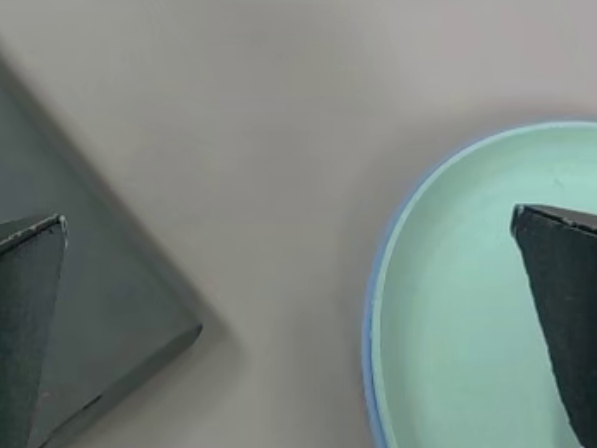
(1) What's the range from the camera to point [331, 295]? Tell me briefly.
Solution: 0.235 m from the camera.
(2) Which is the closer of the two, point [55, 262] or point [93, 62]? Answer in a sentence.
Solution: Pretty sure it's point [55, 262].
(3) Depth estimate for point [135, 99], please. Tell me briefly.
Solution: Around 0.252 m.
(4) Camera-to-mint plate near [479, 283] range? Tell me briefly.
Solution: About 0.239 m from the camera.
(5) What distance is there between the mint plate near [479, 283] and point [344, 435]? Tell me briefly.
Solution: Just about 0.068 m.
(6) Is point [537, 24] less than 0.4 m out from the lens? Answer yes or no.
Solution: yes
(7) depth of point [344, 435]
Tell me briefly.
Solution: Roughly 0.216 m.
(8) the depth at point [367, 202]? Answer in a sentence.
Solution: It's about 0.255 m away.
